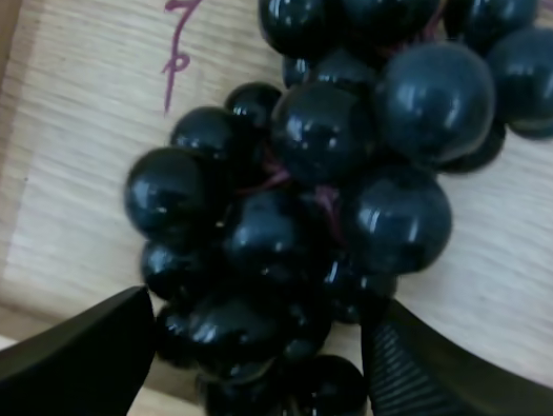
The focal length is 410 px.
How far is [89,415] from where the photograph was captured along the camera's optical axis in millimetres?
90

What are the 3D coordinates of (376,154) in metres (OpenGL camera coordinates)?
(0.020, 0.011, -0.081)

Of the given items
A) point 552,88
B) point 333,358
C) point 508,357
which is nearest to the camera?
point 552,88

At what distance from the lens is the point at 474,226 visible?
0.126 metres

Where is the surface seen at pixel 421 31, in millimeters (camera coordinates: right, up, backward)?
(32, 39, -87)

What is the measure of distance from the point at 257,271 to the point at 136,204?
0.091ft

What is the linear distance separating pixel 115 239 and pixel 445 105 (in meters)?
0.115

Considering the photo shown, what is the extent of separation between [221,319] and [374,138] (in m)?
0.047

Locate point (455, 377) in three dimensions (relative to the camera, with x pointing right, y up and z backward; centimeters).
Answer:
(3.0, -2.8, -6.6)

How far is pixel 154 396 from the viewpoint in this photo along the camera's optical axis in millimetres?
129

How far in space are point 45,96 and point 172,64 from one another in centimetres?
4.5

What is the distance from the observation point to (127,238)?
0.141 meters

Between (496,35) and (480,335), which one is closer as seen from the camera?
(496,35)

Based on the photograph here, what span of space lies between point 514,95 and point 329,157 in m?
0.043

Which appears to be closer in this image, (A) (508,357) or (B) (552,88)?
(B) (552,88)

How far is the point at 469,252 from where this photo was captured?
0.127 m

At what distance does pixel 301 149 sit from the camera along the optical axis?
7.7 centimetres

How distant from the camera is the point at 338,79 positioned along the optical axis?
85 millimetres

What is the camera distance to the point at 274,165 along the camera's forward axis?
0.322 ft

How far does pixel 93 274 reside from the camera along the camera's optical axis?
5.68 inches

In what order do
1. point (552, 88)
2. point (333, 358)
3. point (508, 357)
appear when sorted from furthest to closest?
point (508, 357), point (333, 358), point (552, 88)

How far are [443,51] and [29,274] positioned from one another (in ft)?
0.485
